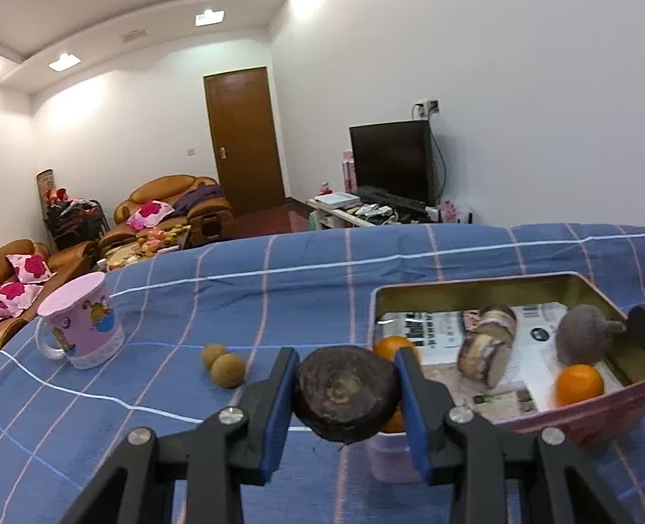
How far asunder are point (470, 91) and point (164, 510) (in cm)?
160.4

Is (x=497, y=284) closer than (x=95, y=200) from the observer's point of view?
Yes

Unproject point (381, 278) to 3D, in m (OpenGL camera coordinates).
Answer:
(0.058, -0.016, -0.303)

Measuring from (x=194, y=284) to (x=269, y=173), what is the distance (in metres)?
4.232

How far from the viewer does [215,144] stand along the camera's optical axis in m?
3.906

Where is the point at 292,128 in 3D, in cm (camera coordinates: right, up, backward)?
(-39.3, 167.1, -368.0)

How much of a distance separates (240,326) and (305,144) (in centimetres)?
341.2

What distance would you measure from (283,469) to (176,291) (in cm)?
27.0

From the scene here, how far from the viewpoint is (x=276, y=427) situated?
0.078 m

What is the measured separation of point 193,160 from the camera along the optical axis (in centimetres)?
384.4

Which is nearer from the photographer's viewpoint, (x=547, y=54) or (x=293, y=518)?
(x=293, y=518)

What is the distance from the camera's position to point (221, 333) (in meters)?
0.308

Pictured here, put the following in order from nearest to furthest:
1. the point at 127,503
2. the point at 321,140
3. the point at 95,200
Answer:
the point at 127,503 → the point at 321,140 → the point at 95,200

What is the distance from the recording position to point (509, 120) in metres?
1.053

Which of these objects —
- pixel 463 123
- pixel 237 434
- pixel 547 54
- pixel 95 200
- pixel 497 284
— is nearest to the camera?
pixel 237 434

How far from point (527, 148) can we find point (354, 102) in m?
1.521

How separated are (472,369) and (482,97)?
1398 mm

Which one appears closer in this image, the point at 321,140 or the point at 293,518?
the point at 293,518

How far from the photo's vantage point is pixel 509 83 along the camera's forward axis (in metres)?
0.981

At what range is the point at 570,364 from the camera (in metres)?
0.170

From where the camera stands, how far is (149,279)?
383mm

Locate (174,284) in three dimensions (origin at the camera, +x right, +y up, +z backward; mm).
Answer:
(-187, -26, -365)

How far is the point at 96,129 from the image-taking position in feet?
10.327
